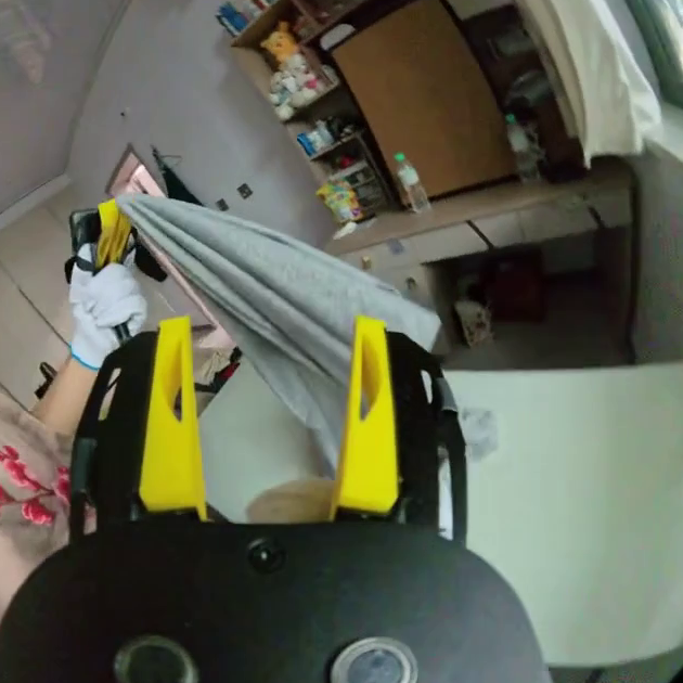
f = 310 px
I need the depth offset of point <128, 138> relative to point <450, 112>, please.
A. 0.33m
B. 0.48m
C. 1.02m
D. 0.70m
D
I need the depth offset of point <21, 200> relative to point <497, 450>, please.
A. 2.04m
B. 3.38m
C. 5.62m
D. 1.22m
D
I need the depth offset of point <89, 159> relative to point <216, 478>, please.
A. 1.14m
B. 2.10m
A
What depth does the camera see point <12, 333> at?
A. 1.71m
B. 0.46m
C. 0.88m
D. 0.24m
A
I want to know how far point <21, 200> is from point <497, 450>.
A. 12.35m
B. 3.74m
C. 22.44m
D. 6.80m
B
What's the length of the vector from point <89, 159> to point <216, 478>?
A. 1.49m
B. 2.87m
C. 0.77m
B
